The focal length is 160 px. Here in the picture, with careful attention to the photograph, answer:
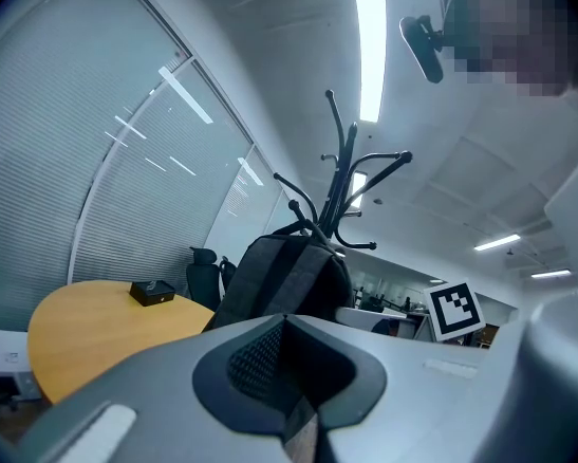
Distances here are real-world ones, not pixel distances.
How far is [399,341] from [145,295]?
1015 millimetres

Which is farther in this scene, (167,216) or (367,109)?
(367,109)

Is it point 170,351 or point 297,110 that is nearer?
point 170,351

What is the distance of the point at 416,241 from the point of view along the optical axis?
11.988 ft

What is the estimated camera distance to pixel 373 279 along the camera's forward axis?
4256mm

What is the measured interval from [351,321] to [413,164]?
3.423 metres

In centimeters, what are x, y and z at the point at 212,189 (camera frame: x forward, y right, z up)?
(141.6, -72.8, 40.9)

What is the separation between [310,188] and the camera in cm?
377.3

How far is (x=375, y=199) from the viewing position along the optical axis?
3618 mm

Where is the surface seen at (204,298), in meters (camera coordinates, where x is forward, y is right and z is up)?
(1.217, -0.739, -0.587)

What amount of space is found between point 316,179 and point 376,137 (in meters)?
1.545

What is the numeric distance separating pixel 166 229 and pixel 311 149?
278.5 centimetres

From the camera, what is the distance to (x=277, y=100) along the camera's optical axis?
180.3 cm

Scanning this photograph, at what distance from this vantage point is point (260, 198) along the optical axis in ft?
7.247

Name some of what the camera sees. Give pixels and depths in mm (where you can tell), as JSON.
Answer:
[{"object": "backpack", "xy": [285, 273]}, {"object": "black coat rack", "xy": [339, 173], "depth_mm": 394}]

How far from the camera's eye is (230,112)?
128.0 cm

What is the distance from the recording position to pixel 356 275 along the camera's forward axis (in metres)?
4.455

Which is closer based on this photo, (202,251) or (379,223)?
(202,251)
